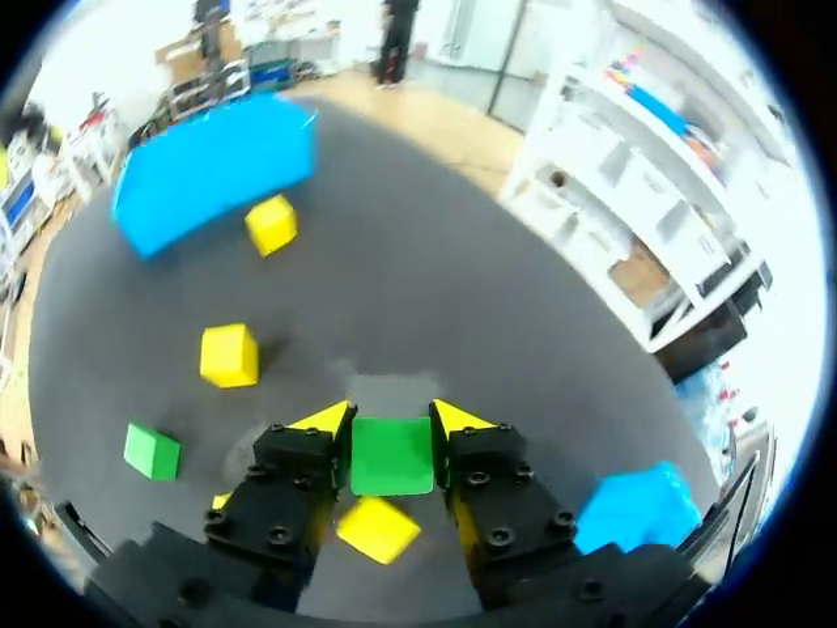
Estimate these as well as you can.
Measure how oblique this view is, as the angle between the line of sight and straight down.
31 deg

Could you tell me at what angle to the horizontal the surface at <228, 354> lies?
4 deg

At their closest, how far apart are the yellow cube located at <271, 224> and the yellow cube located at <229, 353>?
0.08 m

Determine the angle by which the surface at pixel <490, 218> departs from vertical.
90 deg

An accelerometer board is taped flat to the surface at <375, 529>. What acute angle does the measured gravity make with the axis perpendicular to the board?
2 deg

